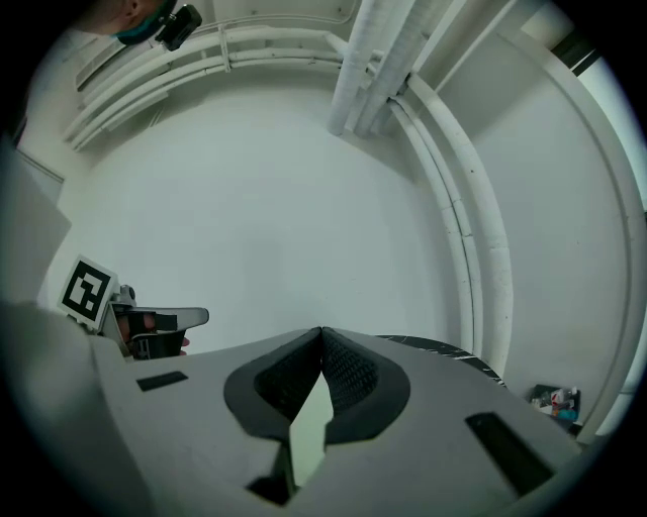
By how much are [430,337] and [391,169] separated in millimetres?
1155

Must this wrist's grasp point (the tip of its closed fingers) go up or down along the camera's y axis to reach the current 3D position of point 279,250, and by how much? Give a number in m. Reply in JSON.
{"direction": "up", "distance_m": 0.082}

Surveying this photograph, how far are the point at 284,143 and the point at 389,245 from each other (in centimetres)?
87.4

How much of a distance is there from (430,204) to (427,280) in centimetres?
49.3

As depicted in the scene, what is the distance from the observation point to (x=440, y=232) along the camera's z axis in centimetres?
82.3

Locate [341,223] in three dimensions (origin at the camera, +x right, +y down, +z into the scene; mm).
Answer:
(89, -175, 787)

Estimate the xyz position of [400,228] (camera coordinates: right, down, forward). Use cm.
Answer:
(46.1, -17.0, 85.5)

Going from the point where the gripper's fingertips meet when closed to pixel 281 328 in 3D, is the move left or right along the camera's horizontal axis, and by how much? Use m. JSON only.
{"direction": "left", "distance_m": 0.193}

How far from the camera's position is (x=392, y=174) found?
0.905 meters

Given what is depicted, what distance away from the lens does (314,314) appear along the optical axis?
703mm

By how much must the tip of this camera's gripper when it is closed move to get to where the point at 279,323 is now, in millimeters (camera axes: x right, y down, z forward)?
(-202, 259, 559)

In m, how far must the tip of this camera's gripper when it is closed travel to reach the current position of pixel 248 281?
0.660

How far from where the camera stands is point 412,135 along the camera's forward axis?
0.607 m

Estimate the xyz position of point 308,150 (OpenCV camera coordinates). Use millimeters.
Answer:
(-92, -640, 809)

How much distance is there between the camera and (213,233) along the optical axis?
65.5 centimetres

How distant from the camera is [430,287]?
84.7cm

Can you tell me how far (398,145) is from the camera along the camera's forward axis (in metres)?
0.948

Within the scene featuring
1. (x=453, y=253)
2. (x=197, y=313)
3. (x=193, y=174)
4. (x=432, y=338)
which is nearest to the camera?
(x=197, y=313)

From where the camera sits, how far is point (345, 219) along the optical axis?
2.605 ft

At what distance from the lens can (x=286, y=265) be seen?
0.710m

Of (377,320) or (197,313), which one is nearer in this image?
(197,313)

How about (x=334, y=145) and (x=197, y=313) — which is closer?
(x=197, y=313)

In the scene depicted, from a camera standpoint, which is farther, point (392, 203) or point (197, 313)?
point (392, 203)

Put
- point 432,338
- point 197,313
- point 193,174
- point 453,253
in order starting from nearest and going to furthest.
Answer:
point 197,313
point 453,253
point 193,174
point 432,338

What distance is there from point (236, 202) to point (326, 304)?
686 millimetres

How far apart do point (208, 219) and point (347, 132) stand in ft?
3.394

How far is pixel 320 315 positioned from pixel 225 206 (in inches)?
28.66
